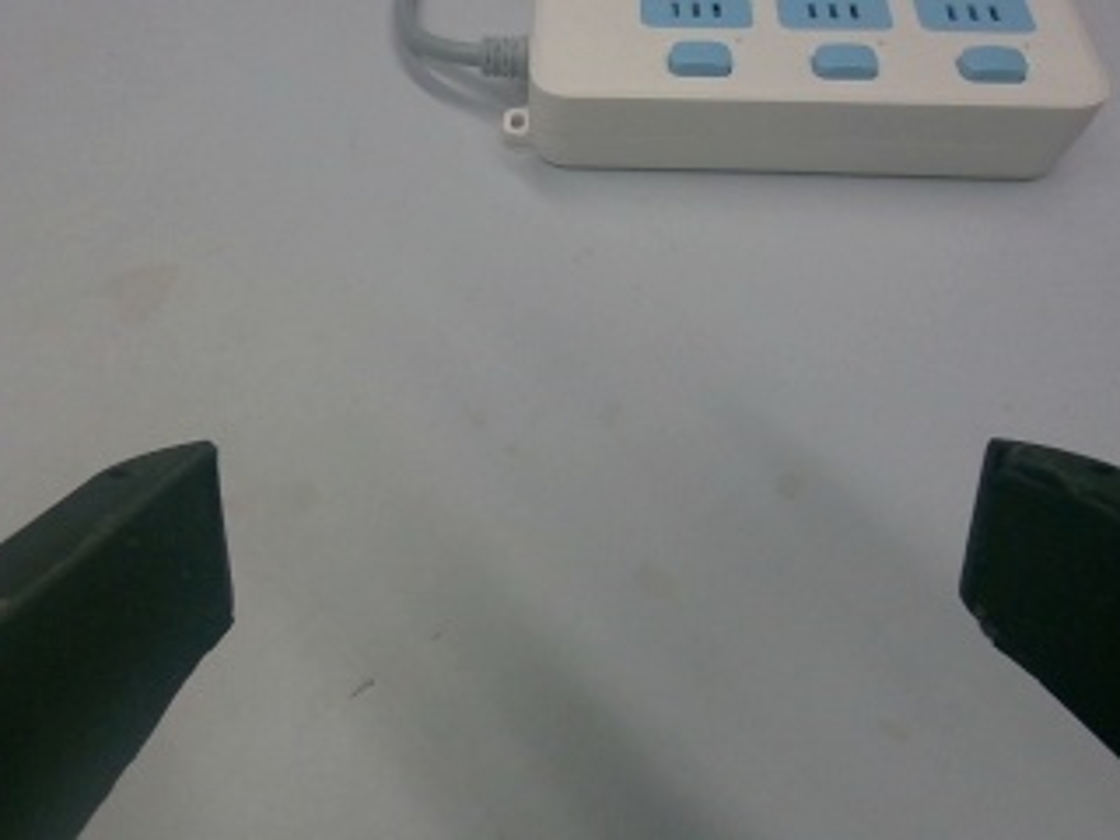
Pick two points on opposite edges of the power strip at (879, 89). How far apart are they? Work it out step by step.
Real span ~ 16.4 cm
Opposite edges: (530, 89), (1107, 89)
Apparent span = 1107 - 530 = 577 px
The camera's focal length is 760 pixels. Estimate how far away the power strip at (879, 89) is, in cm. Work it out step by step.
Distance = focal length * real span / apparent span = 760 * 16.4 / 577 = 21.6 cm
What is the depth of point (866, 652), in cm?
16.8
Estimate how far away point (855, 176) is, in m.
0.24
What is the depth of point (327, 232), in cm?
23.2
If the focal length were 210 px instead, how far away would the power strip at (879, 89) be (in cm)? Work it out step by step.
Distance = focal length * real span / apparent span = 210 * 16.4 / 577 = 6.0 cm
